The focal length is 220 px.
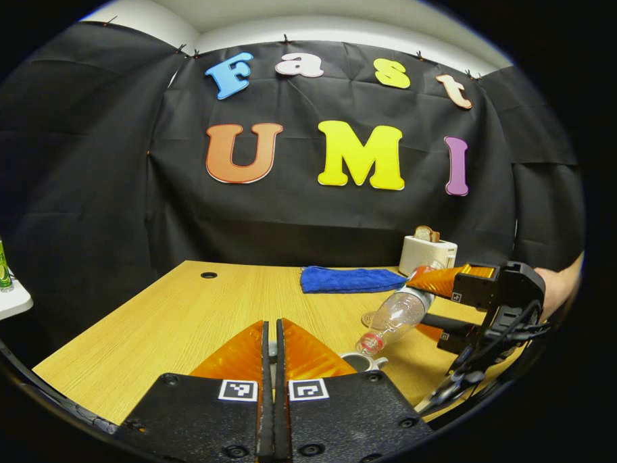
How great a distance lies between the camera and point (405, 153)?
771mm

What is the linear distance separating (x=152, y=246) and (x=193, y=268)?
0.935 feet

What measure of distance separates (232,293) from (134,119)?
2.911 feet

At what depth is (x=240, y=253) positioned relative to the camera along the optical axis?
0.778m

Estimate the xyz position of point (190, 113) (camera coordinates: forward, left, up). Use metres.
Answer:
(0.723, 0.499, 0.611)

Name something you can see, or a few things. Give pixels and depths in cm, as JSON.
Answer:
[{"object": "open white teapot", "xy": [362, 361], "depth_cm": 21.4}, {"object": "blue cloth", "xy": [351, 279], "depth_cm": 62.9}, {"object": "white toaster", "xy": [428, 250], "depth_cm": 63.0}]

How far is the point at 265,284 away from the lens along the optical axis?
0.590 metres

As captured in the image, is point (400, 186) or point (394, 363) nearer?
point (394, 363)

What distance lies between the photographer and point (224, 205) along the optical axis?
74.6 cm

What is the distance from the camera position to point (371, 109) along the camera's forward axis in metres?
0.759

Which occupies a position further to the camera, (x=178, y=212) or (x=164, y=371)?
(x=178, y=212)

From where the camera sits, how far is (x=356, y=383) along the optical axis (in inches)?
2.62

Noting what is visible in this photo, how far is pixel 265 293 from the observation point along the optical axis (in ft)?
1.741

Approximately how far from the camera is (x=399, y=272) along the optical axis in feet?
2.517

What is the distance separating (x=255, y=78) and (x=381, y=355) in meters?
1.183

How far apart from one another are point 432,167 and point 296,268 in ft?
2.385

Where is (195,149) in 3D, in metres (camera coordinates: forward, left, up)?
(0.735, 0.448, 0.389)

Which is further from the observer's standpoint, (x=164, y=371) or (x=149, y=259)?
(x=149, y=259)
